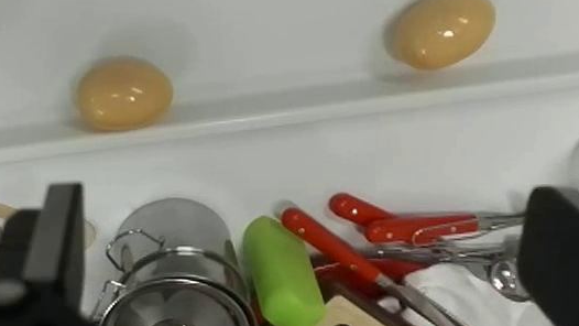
Let me know whether the point at 143,290 is farther from the camera than 1000 mm. Write 1 for yes and 0 for no.
Answer: 0
camera to the point at 41,0 distance pls
Reply in plain English.
Answer: Looking through the camera, the point at 41,0 is about 496 mm away.
Is the point at 544,122 nearer the camera than the point at 224,6 is? Write 1 for yes and 0 for no.
Answer: 0
is the camera less than 200 mm away from the point at 198,257
Write 1 for yes and 0 for no.
Answer: 0
1000 mm: is the point at 119,235 farther than that from the camera? Write 1 for yes and 0 for no.
Answer: 0
